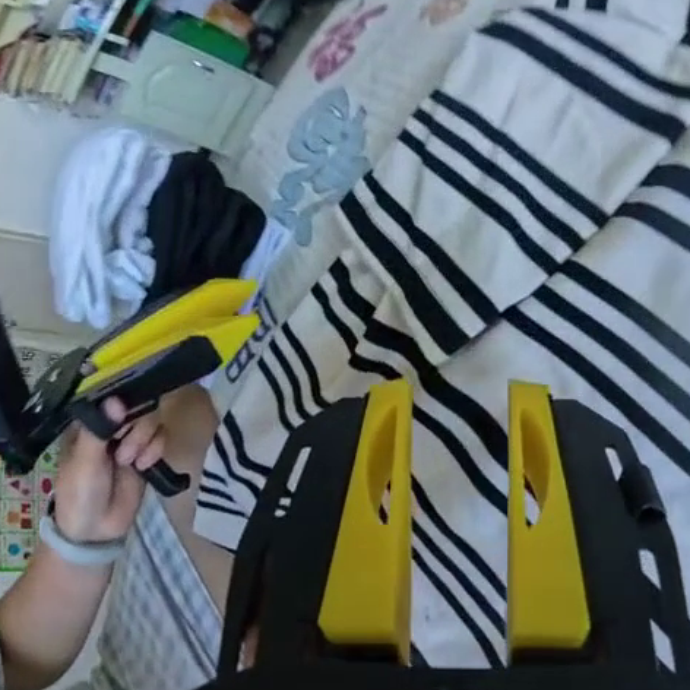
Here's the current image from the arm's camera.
- So how much further back is the spot at (240, 389) than the spot at (449, 556), then?
(A) 11.0 centimeters (B) 6.2 centimeters (C) 19.5 centimeters (D) 3.5 centimeters
- (C) 19.5 centimeters
- So how much further back is the spot at (689, 231) than the spot at (598, 469), then?
(A) 15.9 centimeters (B) 1.7 centimeters (C) 7.6 centimeters (D) 3.6 centimeters
- (D) 3.6 centimeters
- So how much further back is the spot at (130, 119) than the spot at (496, 597), then?
(A) 51.5 centimeters (B) 164.3 centimeters (C) 92.0 centimeters (D) 28.9 centimeters
- (B) 164.3 centimeters
- What depth would a depth sensor at the camera report for the spot at (469, 414)?
(A) 34.9 centimeters (B) 17.3 centimeters
- (B) 17.3 centimeters
- What distance is there between the spot at (689, 231) and the spot at (469, 414)?
(A) 11.8 centimeters (B) 6.8 centimeters
- (A) 11.8 centimeters
